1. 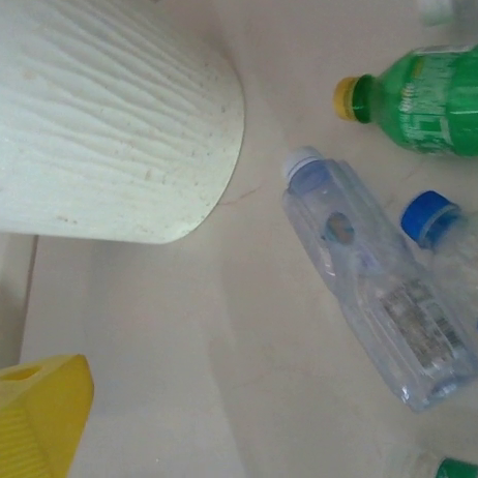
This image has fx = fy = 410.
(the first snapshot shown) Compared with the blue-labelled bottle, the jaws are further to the left in the image.
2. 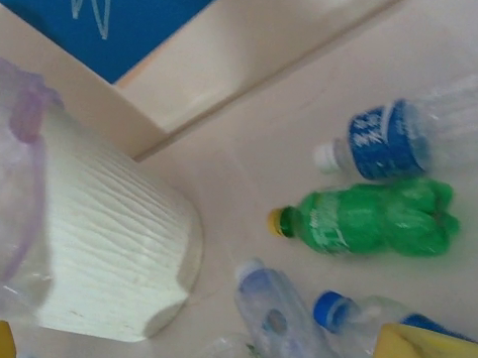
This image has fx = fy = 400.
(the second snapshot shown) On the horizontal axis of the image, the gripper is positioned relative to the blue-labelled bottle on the left.
